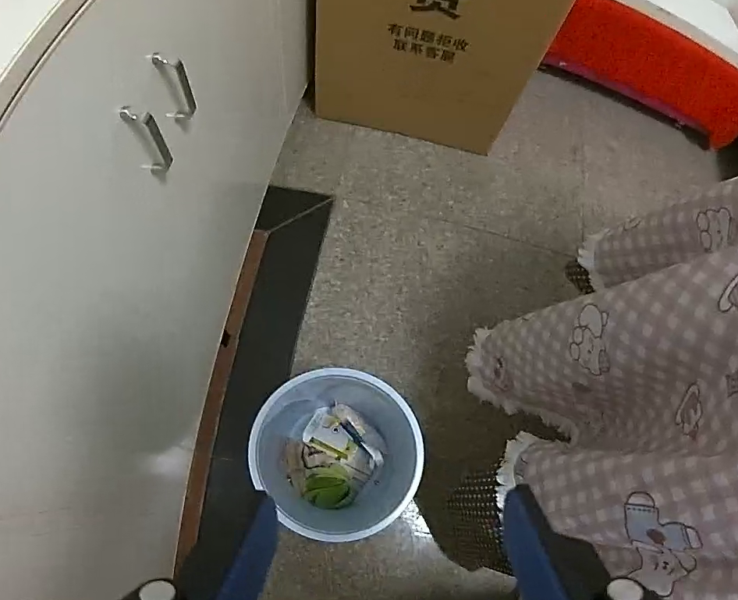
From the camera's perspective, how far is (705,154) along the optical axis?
1.26 meters

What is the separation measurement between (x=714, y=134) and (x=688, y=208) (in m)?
1.12

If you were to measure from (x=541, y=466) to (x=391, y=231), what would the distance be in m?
0.67

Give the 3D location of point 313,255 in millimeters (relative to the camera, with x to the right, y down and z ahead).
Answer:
(-117, -95, 1012)

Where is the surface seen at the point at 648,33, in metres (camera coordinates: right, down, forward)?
(0.704, -0.736, 0.961)

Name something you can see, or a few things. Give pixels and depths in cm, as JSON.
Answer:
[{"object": "red seat", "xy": [658, 59], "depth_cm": 102.7}, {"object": "pale blue trash bin", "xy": [335, 453], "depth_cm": 83.0}]

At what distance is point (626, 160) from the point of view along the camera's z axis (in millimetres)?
1196

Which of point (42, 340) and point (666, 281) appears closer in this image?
point (42, 340)

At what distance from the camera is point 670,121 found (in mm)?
1284

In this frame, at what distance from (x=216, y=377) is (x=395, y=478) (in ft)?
1.35

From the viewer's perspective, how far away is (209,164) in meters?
0.62

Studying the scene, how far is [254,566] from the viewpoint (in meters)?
0.09

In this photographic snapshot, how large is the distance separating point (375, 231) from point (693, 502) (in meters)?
0.84

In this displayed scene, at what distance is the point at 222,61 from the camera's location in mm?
548

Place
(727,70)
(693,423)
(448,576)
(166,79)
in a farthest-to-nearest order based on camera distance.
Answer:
(727,70) → (448,576) → (166,79) → (693,423)

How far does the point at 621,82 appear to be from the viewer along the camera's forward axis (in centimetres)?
116.1

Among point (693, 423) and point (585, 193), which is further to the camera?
point (585, 193)

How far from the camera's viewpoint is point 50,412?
0.33m
